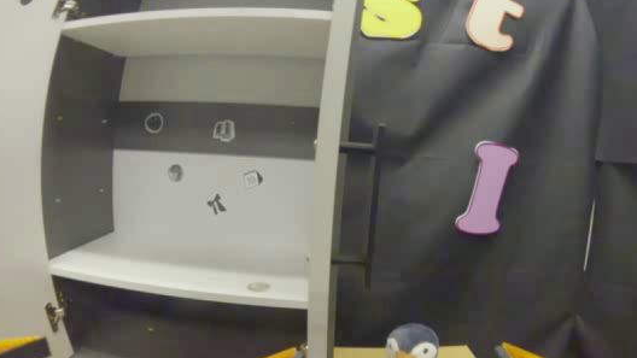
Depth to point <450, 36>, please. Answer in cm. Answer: From the lens, point <450, 36> is about 100.6 centimeters away.
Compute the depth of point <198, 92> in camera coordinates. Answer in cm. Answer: Point <198, 92> is at a depth of 78.9 centimeters.
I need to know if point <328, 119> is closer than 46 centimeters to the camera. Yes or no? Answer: yes
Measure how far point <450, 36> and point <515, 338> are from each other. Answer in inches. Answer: A string stretched from point <450, 36> to point <515, 338> would measure 43.7 inches.
